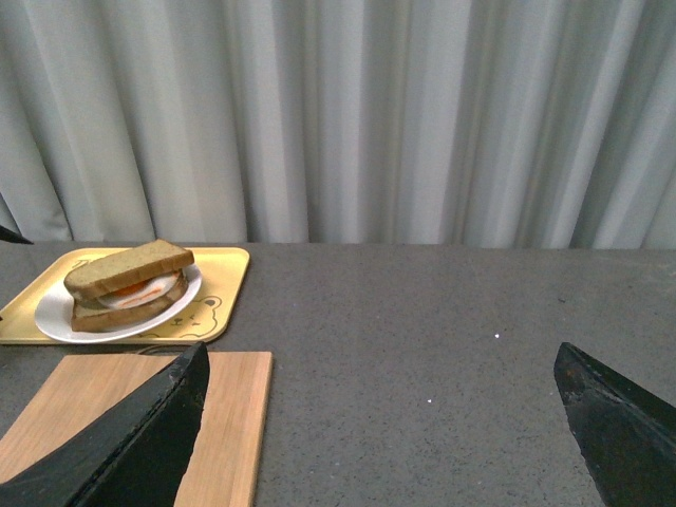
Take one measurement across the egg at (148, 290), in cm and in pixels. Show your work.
Real span ≈ 8.6 cm
Endpoints: (105, 305), (176, 281)
Span in the image = √((176 − 105)² + (305 − 281)²) = 75 px
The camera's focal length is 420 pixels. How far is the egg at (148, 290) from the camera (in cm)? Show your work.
Depth = focal length × real span / span in the image = 420 × 8.6 / 75 = 48.2 cm
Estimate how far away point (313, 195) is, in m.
0.76
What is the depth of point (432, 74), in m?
0.62
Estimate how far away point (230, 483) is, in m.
0.35
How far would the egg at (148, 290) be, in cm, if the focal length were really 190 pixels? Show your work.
Depth = focal length × real span / span in the image = 190 × 8.6 / 75 = 21.8 cm
